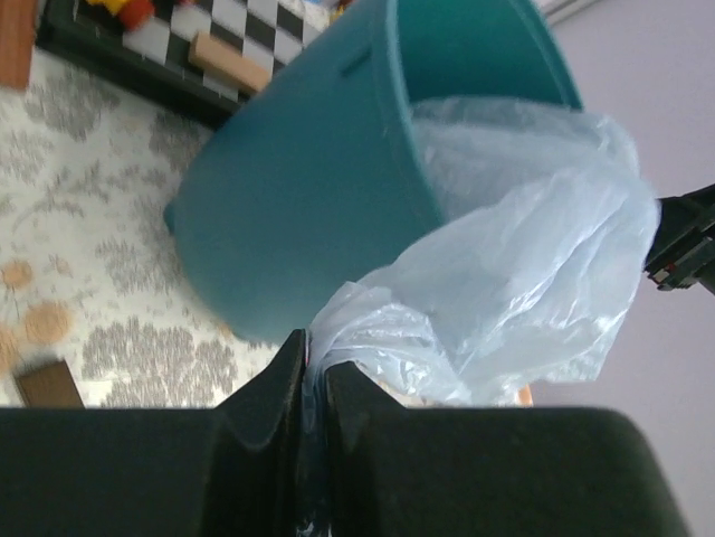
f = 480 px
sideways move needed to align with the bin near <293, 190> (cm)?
Close to 1.4 centimeters left.

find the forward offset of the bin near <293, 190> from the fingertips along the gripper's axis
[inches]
About 4.9 inches along the axis.

